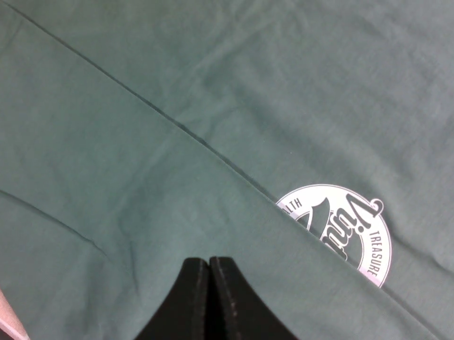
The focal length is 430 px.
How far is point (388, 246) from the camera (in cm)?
27.8
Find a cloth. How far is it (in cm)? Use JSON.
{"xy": [108, 128], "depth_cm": 31.3}
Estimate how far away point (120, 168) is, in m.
0.308
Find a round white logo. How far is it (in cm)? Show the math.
Location: (339, 216)
Opposite edges: (307, 186), (391, 252)
Size in pixels = √((391 − 307)² + (252 − 186)²) = 107 px
Physical size ≈ 6.7 cm
Depth = focal length × physical size / size in pixels = 430 × 6.7 / 107 = 26.9 cm
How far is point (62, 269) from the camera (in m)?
0.306
